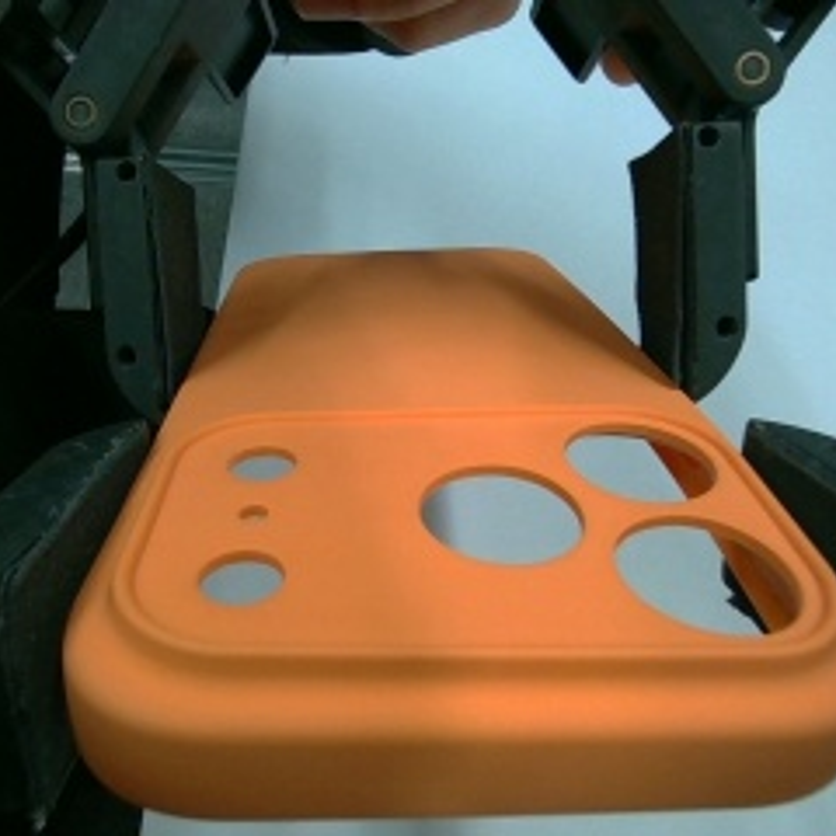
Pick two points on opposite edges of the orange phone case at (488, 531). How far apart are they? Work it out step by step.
True size ≈ 6.5 cm
Edges: (109, 540), (792, 525)
Size in the image = √((792 - 109)² + (540 - 525)²) = 683 px
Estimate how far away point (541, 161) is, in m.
0.33
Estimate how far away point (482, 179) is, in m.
0.32
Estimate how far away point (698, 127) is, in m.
0.11
